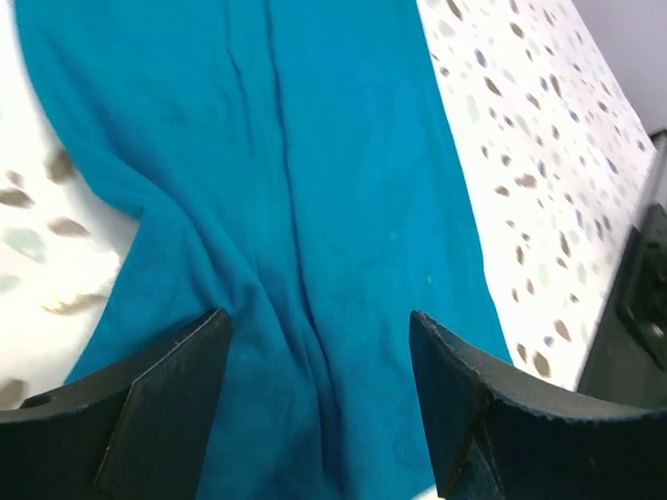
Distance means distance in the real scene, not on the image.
What is the distance between point (x=613, y=180) and point (x=129, y=296), measured point to point? A rough figure will do. Tell me briefly. Answer: It comes to 46 centimetres.
Is the camera more than 10 centimetres away from point (x=316, y=90)? Reply YES or NO. Answer: YES.
For point (x=516, y=279) and point (x=194, y=395), which is farther from the camera? Tell me briefly. Answer: That's point (x=516, y=279).
What depth does the camera see point (x=613, y=180) at? A rough figure will do. Tell me briefly. Answer: Around 42 centimetres.
Which lies at the greater depth: point (x=203, y=475) or point (x=290, y=343)? Tell me briefly. Answer: Looks like point (x=290, y=343).
So how far away from us is point (x=129, y=296) in this picture? A rough figure will do. Tell me briefly. Answer: The camera is 13 centimetres from point (x=129, y=296).
